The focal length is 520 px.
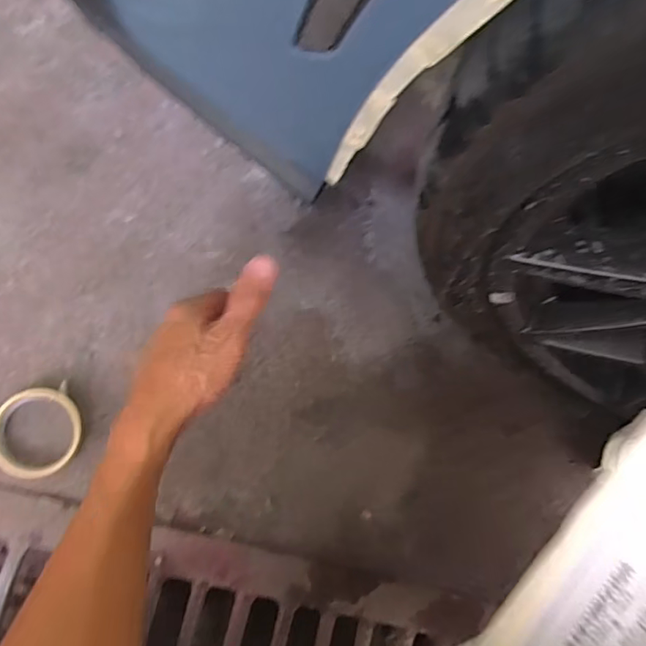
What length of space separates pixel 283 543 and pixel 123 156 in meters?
0.51

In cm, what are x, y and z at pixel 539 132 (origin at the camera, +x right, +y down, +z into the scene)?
(12.4, -11.0, 31.4)

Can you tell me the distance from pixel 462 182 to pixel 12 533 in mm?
561

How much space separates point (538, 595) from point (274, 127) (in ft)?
1.23

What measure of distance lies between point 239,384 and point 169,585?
232mm

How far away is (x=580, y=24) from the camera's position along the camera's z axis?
0.869 feet

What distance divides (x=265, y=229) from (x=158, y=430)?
0.39 m

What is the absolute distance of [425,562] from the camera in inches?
23.43

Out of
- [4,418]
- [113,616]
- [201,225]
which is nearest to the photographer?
[113,616]

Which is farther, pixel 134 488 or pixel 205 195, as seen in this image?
pixel 205 195

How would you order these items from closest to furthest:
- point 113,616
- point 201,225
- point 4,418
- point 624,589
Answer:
1. point 624,589
2. point 113,616
3. point 4,418
4. point 201,225

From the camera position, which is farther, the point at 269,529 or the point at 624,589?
the point at 269,529

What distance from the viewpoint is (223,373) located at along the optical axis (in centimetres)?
35.6

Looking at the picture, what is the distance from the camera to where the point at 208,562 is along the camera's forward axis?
0.56 meters

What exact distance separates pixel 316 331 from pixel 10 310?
353 millimetres

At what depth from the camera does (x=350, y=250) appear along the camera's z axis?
68.2 centimetres

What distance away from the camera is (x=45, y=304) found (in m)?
0.58

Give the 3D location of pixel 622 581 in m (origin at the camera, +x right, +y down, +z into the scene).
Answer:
(0.125, 0.109, 0.219)

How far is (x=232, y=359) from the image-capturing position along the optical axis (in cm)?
35.9

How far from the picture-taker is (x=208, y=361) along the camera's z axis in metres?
0.35

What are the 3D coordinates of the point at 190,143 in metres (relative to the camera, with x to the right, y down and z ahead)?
(-0.171, -0.226, 0.666)

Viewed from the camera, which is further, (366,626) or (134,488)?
(366,626)

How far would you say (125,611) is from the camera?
1.015 feet
